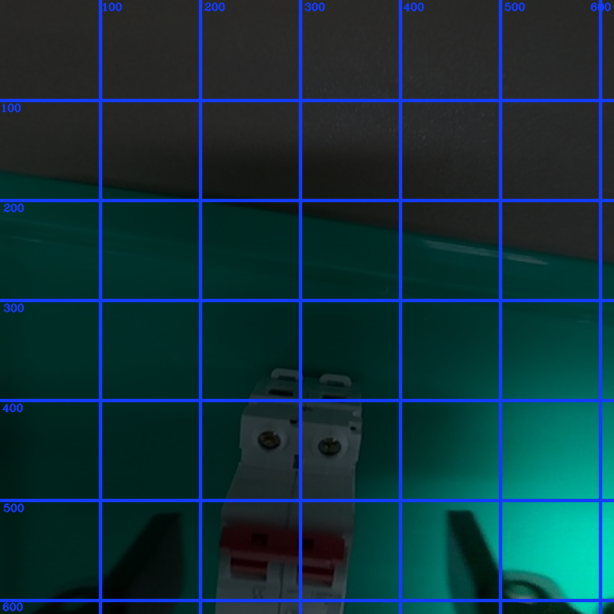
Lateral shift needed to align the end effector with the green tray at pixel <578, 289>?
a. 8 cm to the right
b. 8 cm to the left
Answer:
a
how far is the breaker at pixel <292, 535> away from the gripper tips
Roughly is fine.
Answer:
2 cm
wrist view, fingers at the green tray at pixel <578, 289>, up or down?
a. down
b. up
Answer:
b
